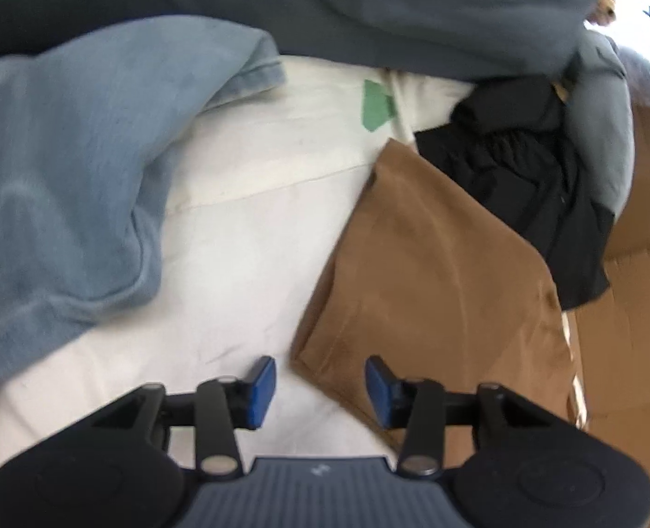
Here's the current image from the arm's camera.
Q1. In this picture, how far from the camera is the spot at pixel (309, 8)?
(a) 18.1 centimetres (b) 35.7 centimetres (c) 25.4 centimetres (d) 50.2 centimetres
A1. (a)

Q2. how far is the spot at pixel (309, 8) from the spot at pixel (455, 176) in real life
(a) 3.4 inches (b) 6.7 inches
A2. (b)

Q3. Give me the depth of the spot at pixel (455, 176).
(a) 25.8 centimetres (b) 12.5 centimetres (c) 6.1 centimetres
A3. (a)

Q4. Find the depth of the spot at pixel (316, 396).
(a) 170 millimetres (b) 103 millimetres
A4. (a)

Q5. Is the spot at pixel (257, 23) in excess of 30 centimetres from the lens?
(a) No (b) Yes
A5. (a)

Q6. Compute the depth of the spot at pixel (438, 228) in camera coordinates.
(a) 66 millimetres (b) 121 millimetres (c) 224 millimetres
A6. (c)

